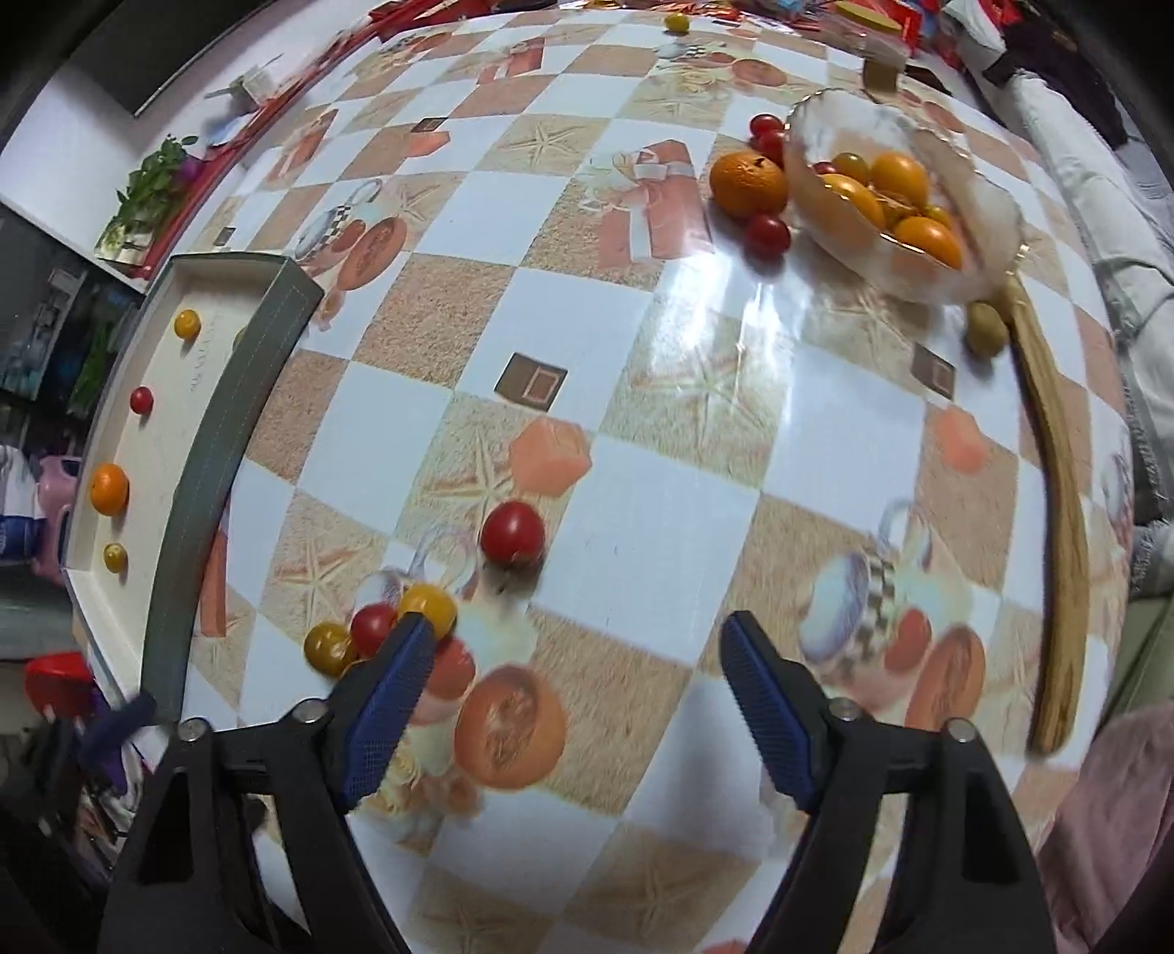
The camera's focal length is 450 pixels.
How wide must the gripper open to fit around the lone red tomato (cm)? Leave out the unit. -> 2.1
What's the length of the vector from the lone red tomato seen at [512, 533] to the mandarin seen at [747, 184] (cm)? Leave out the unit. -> 17.4
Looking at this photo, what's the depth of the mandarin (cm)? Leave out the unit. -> 14.8
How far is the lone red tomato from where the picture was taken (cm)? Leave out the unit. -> 14.4
